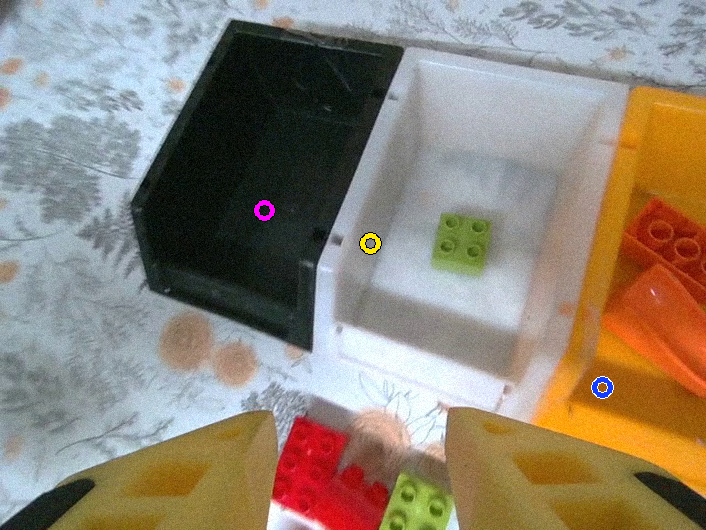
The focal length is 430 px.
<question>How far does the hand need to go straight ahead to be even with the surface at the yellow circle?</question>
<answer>16.8 cm</answer>
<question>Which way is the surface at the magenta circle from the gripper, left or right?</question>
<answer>Left</answer>
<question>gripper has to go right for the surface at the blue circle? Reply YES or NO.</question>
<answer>YES</answer>
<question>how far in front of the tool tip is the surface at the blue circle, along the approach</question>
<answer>12.1 cm</answer>
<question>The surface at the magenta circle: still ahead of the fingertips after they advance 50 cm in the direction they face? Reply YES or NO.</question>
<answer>NO</answer>
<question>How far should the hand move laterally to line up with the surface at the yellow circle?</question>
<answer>Right: 0.8 cm</answer>
